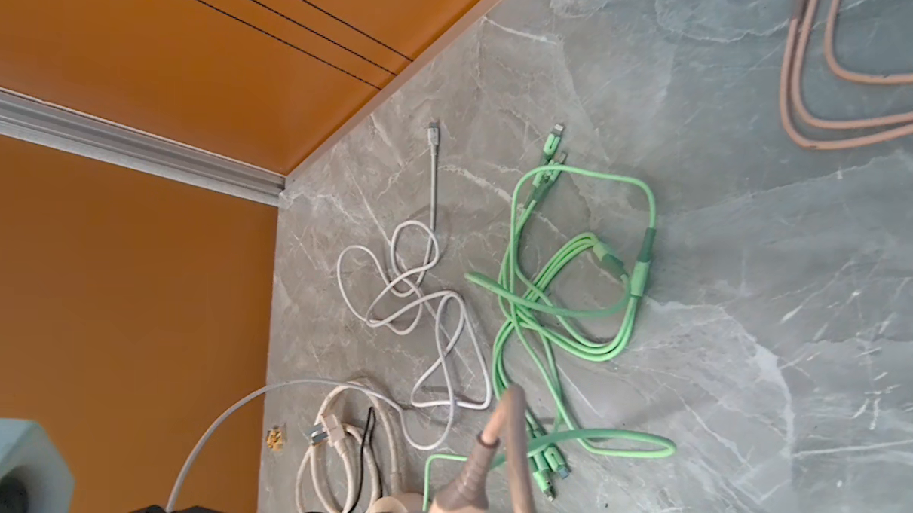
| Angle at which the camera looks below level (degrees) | 37 |
